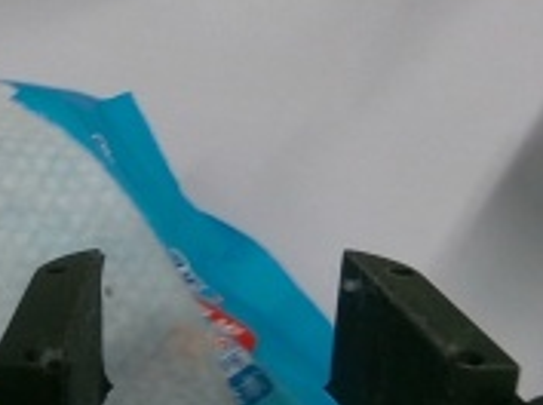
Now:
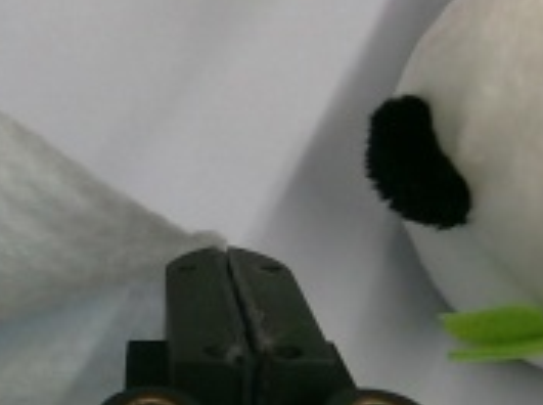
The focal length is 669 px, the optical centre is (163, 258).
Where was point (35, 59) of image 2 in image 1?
[224, 51]
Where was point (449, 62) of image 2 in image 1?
out of view
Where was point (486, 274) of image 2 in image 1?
out of view
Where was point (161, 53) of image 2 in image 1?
[355, 46]
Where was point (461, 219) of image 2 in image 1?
out of view
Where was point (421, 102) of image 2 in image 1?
out of view
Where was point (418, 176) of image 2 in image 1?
out of view
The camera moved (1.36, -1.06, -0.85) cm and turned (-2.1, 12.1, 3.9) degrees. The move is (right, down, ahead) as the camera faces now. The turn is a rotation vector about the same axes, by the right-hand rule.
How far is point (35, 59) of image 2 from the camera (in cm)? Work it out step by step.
In image 1: (224, 51)
Lens distortion: small
Corrected for the turn = (224, 51) rotated by (2.1, -12.1, -3.9) degrees = (67, 24)
Parallax in y = 24 - 59 = -35 px
Pixels from centre = 24 - 258 = -234 px
Depth = (focal length × move down - pixels from centre × move ahead) / parallax = (669 × (-1.06) - (-234) × (-0.85)) / (-35) = (-709.14 - 198.9) / (-35) = -908.04 / (-35) = 25.9 cm
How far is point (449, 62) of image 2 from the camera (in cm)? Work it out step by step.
In image 1: out of view, so can't triangulate
Estimated depth ≈ 18.1 cm
